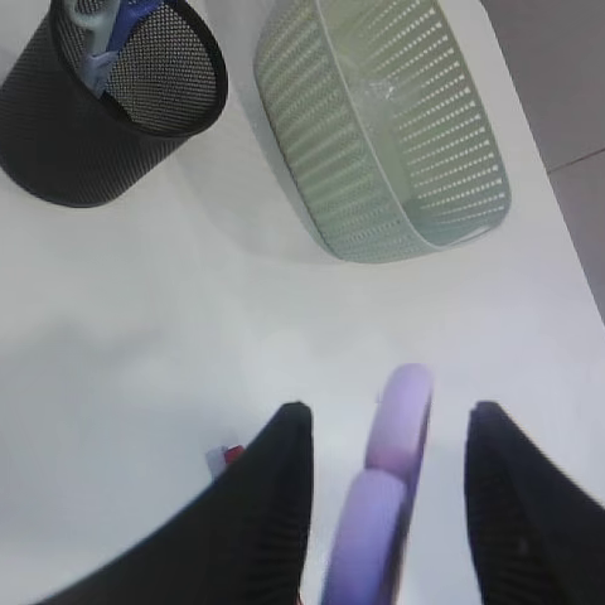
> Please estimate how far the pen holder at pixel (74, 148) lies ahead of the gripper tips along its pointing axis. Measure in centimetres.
19.2 cm from the fingertips.
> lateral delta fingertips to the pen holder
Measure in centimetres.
It comes to 14.6 cm left.
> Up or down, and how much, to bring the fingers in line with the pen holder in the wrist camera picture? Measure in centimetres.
I'd say 2.7 cm up.
